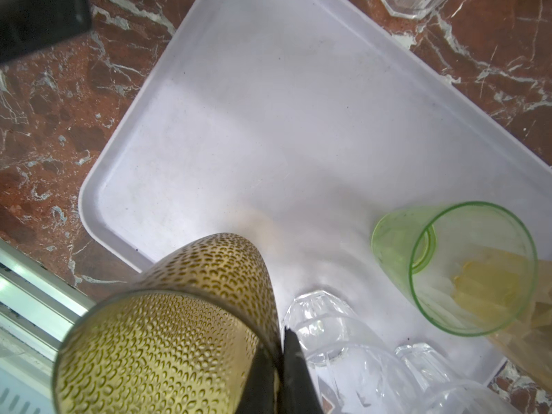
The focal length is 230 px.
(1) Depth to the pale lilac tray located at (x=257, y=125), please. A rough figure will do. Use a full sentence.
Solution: The image puts the pale lilac tray located at (x=257, y=125) at a depth of 8in.
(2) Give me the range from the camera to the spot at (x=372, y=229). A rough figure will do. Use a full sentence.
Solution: The spot at (x=372, y=229) appears at a camera distance of 8in.
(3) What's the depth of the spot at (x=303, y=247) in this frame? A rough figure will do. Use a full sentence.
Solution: The spot at (x=303, y=247) has a depth from the camera of 8in.
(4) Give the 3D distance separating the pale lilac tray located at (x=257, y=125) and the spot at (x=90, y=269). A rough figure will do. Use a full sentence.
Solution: A string stretched from the pale lilac tray located at (x=257, y=125) to the spot at (x=90, y=269) would measure 8in.
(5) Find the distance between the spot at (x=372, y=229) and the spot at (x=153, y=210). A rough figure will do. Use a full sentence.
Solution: From the spot at (x=372, y=229) to the spot at (x=153, y=210) it is 8in.
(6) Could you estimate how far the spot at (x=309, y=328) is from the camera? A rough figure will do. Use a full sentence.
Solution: From the viewpoint of this photo, the spot at (x=309, y=328) is 8in away.
